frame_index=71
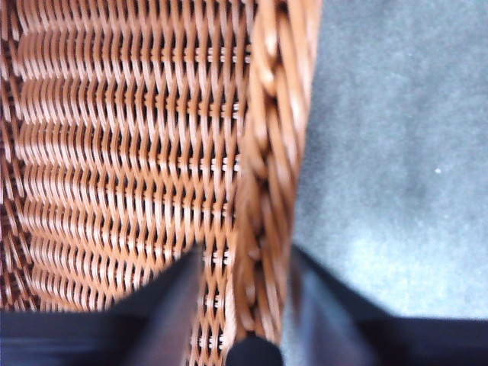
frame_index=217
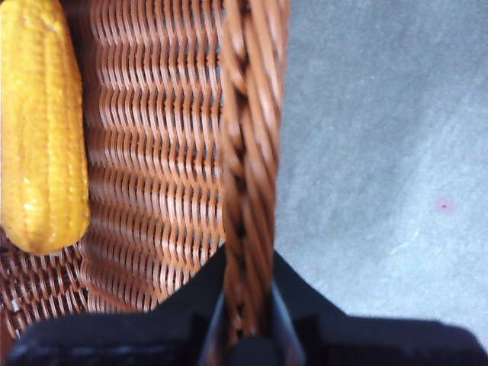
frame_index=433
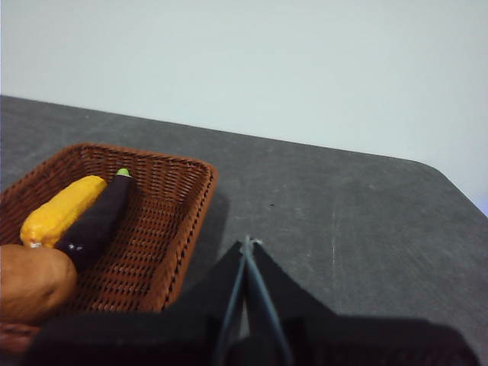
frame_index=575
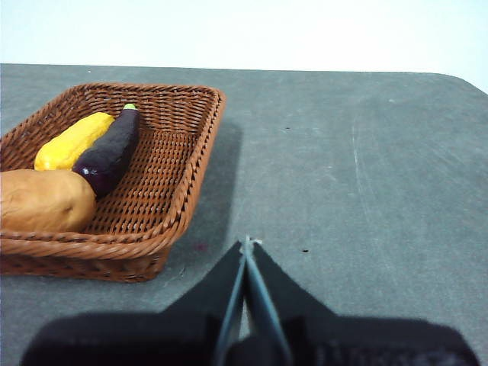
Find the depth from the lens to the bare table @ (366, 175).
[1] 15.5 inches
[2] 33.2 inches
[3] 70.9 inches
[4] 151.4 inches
[1]
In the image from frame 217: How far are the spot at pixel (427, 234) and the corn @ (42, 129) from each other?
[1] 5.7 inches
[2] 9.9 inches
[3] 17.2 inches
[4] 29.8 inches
[2]
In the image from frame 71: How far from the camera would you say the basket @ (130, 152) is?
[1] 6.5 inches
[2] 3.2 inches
[1]
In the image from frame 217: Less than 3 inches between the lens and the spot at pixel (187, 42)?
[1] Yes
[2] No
[2]
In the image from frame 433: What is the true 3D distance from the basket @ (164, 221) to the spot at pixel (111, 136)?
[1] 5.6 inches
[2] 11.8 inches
[2]
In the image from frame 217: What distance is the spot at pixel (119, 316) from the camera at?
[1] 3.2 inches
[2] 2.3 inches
[2]
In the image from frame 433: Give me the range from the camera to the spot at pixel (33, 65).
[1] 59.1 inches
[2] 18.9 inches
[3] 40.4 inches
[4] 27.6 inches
[4]
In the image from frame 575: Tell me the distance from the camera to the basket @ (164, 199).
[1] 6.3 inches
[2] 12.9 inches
[2]
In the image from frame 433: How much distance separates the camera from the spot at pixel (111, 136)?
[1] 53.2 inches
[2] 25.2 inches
[2]
